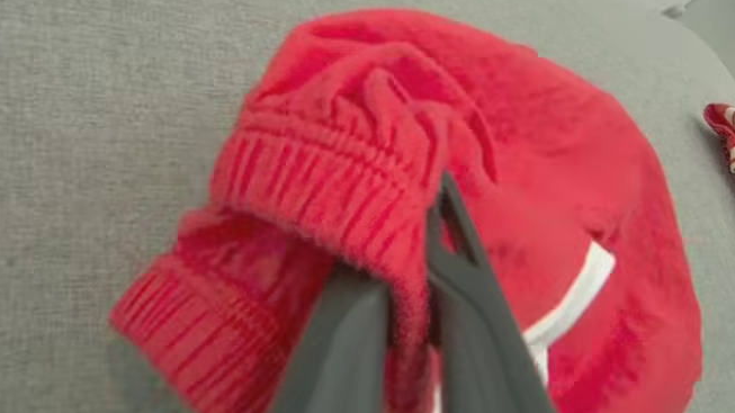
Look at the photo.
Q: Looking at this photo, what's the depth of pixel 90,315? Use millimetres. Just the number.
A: 154
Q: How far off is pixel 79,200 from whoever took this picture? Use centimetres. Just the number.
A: 16.3
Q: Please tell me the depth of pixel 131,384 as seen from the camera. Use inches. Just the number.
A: 6.0
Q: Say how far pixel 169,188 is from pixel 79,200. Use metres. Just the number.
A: 0.026
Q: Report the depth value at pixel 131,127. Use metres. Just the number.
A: 0.181
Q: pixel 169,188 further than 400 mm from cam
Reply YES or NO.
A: NO
